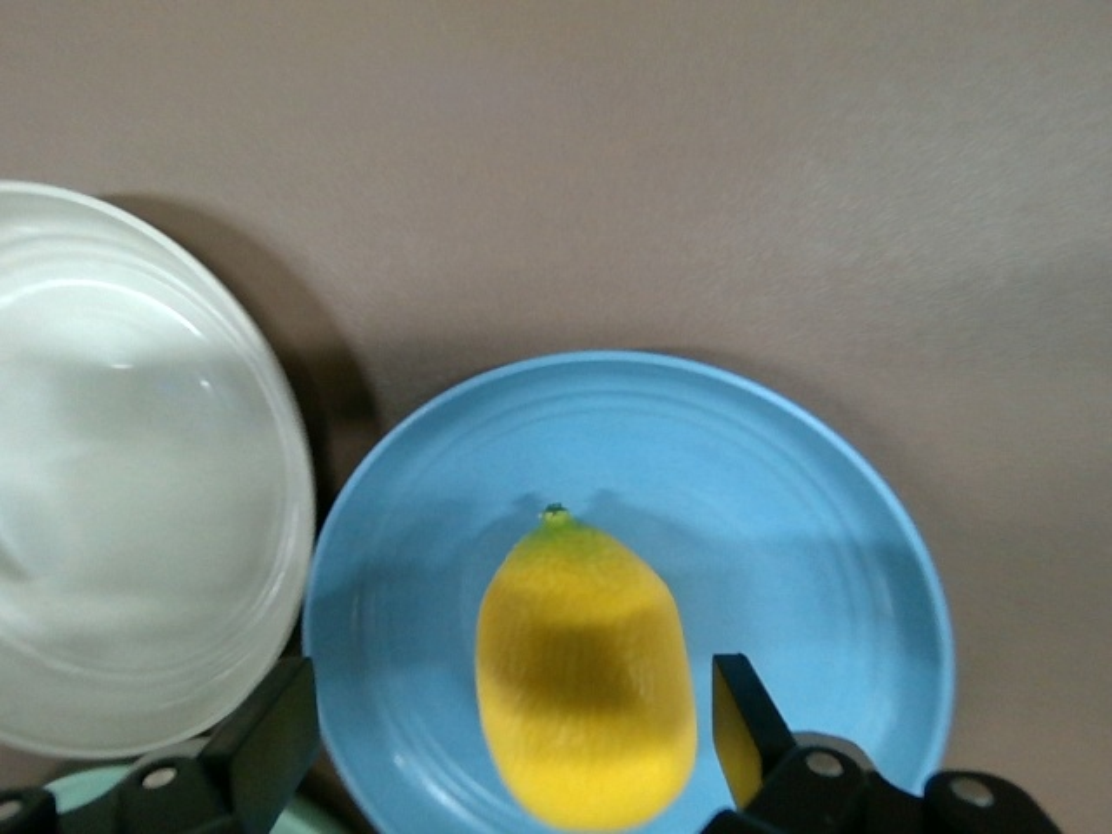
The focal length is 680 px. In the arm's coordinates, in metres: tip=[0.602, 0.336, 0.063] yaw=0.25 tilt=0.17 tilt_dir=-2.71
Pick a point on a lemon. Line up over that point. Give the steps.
Lemon: at (588, 678)
Where the gripper would land: (522, 651)
Gap right in the picture ~ 0.017 m
Gap up in the picture ~ -0.005 m
Picture right, in the arm's axes = (cos(yaw), sin(yaw)) = (cos(0.25), sin(0.25)) = (0.969, 0.247)
Picture up, in the arm's axes = (-sin(yaw), cos(yaw)) = (-0.247, 0.969)
Move = gap right * picture right + gap up * picture up = 0.017 * (0.969, 0.247) + (-0.005) * (-0.247, 0.969) = (0.018, -0.001) m
Goal = tip + move = (0.602, 0.336) + (0.018, -0.001) = (0.620, 0.335) m
Distance to move = sqrt(0.018**2 + (-0.001)**2) = 0.018 m
Lined up before moving (within 0.02 m)? 0.018 < 0.02, so yes
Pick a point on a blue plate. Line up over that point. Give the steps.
Blue plate: at (834, 522)
Where the gripper would land: (522, 651)
Gap right in the picture ~ 0.086 m
Gap up in the picture ~ 0.021 m
Picture right, in the arm's axes = (cos(yaw), sin(yaw)) = (cos(0.25), sin(0.25)) = (0.969, 0.247)
Picture up, in the arm's axes = (-sin(yaw), cos(yaw)) = (-0.247, 0.969)
Move = gap right * picture right + gap up * picture up = 0.086 * (0.969, 0.247) + 0.021 * (-0.247, 0.969) = (0.078, 0.042) m
Goal = tip + move = (0.602, 0.336) + (0.078, 0.042) = (0.680, 0.378) m
Distance to move = sqrt(0.078**2 + 0.042**2) = 0.089 m
Lined up before moving (within 0.02 m)? 0.089 >= 0.02, so no
